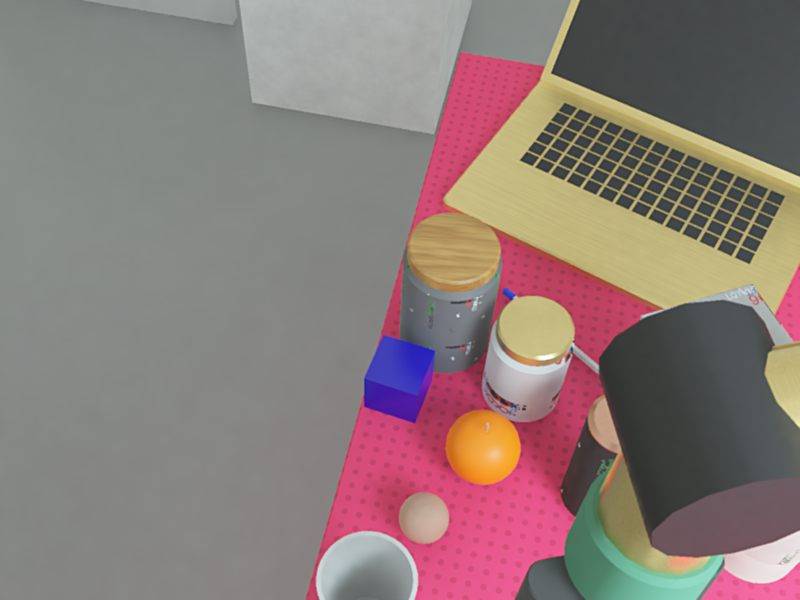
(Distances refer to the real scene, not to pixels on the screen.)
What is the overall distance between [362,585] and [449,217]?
12.26 inches

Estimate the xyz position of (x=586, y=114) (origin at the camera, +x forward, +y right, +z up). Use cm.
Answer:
(108.4, 21.3, 21.1)

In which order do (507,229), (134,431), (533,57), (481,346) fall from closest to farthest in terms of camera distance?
(481,346)
(507,229)
(134,431)
(533,57)

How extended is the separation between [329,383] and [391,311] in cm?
74.7

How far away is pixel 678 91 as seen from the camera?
3.467 feet

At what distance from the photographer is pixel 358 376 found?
166.4 cm

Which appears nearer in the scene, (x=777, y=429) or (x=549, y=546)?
(x=777, y=429)

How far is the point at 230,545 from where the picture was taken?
4.840ft

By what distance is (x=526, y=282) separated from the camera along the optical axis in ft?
3.131

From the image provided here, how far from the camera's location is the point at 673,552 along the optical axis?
0.409 metres

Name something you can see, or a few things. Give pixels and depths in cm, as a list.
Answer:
- laptop [656, 150]: 105.3 cm
- jar [450, 289]: 78.3 cm

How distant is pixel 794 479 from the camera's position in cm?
36.1

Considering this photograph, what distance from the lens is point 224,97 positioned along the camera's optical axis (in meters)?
2.079

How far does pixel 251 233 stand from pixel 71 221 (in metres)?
0.353

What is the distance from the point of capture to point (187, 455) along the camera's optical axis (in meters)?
1.565

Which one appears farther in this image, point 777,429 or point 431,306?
point 431,306

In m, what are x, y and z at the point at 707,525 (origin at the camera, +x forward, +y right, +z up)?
(0.388, 0.125, -0.092)

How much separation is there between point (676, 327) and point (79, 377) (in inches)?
55.89
